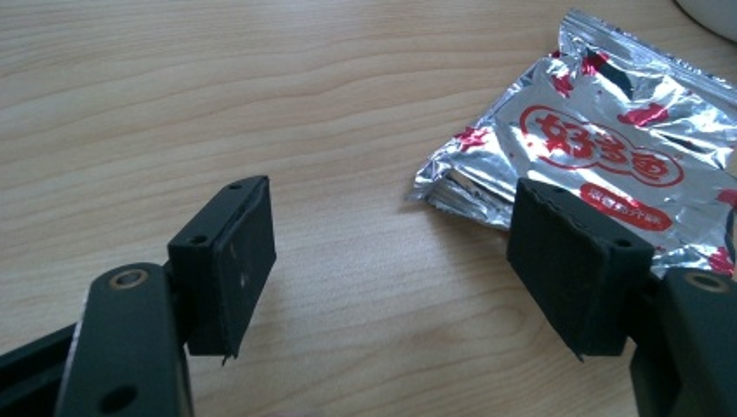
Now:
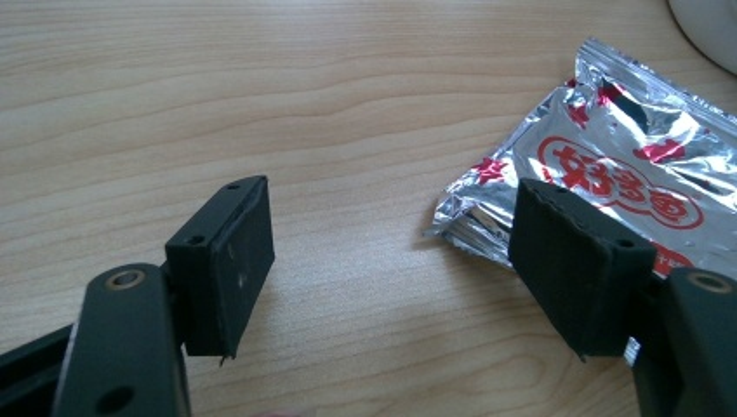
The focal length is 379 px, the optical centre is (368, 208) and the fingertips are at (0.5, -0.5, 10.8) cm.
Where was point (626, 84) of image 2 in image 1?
[610, 52]
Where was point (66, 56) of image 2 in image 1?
[75, 52]
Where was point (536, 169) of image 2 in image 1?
[518, 136]
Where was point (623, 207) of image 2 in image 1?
[604, 168]
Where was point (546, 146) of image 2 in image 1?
[528, 115]
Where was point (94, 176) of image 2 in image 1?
[104, 156]
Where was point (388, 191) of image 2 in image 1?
[374, 162]
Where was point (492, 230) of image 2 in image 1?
[470, 190]
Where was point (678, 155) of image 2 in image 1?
[662, 118]
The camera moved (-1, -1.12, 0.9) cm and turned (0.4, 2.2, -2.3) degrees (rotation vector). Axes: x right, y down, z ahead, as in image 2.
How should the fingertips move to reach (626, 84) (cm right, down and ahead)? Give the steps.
Same point in image 1: (610, 52)
Lens distortion: small
Corrected for the turn = (610, 52) rotated by (-0.4, -2.2, 2.3) degrees = (595, 68)
Disparity in x = 595 - 626 = -31 px
Pixels from centre = 595 - 368 = 227 px
Depth = (focal length * move right - pixels from centre * move ahead) / disparity = (379 * (-1) - 227 * 0.9) / (-31) = (-379 - 204.3) / (-31) = -583.3 / (-31) = 18.8 cm
Right of the camera ~ 13.0 cm
Down from the camera ~ -6.3 cm
Offset = (right, down, depth) - fingertips = (13.0, -6.3, 18.8) - (0.5, -0.5, 10.8) = (12.5, -5.8, 8.0) cm
Between the fingers? no
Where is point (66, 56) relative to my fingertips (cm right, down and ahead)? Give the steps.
Same point in image 1: (75, 52)
Lens distortion: small
Corrected for the turn = (75, 52) rotated by (-0.4, -2.2, 2.3) degrees = (59, 38)
Disparity in y = 38 - 56 = -18 px
Pixels from centre = 38 - 208 = -170 px
Depth = (focal length * move down - pixels from centre * move ahead) / disparity = (379 * (-1.12) - (-170) * 0.9) / (-18) = (-424.48 - (-153)) / (-18) = -271.48 / (-18) = 15.1 cm
Right of the camera ~ -12.2 cm
Down from the camera ~ -6.2 cm
Offset = (right, down, depth) - fingertips = (-12.2, -6.2, 15.1) - (0.5, -0.5, 10.8) = (-12.7, -5.7, 4.3) cm
Between the fingers? no
